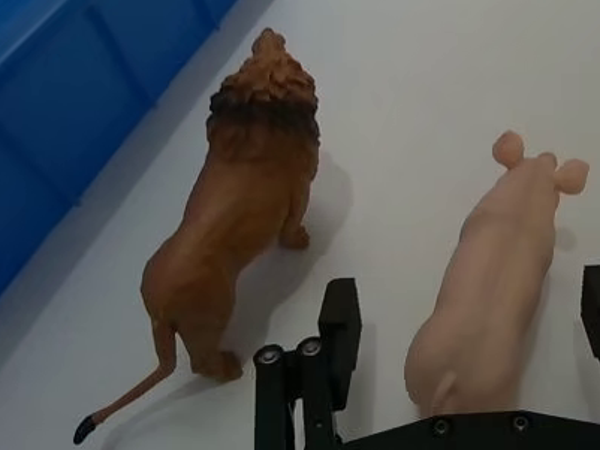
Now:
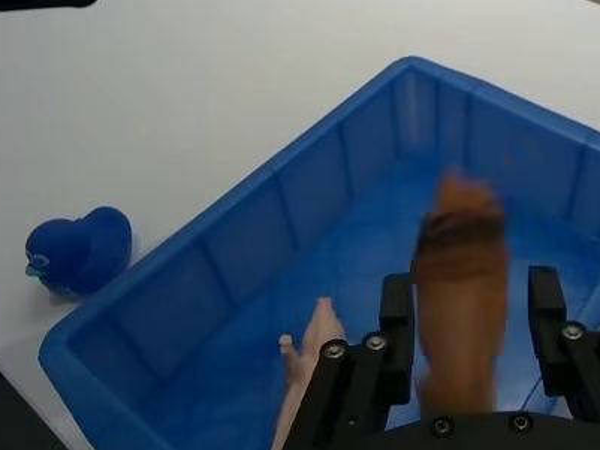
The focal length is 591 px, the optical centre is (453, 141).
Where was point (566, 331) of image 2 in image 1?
on the gripper
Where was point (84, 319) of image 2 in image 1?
out of view
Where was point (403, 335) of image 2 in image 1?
on the gripper
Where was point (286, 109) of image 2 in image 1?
out of view
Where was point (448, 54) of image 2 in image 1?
out of view
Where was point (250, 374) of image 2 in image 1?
out of view
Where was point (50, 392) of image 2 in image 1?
out of view
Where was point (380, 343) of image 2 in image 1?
on the gripper
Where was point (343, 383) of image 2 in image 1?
on the gripper
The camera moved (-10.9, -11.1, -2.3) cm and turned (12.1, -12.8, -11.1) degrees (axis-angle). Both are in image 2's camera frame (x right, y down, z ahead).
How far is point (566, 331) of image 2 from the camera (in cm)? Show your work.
Match in image 1: it moves with the camera, so can't triangulate
Depth by eye ≈ 14.7 cm
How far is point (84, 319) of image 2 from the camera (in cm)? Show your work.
Match in image 1: out of view, so can't triangulate
Depth by eye ≈ 23.9 cm
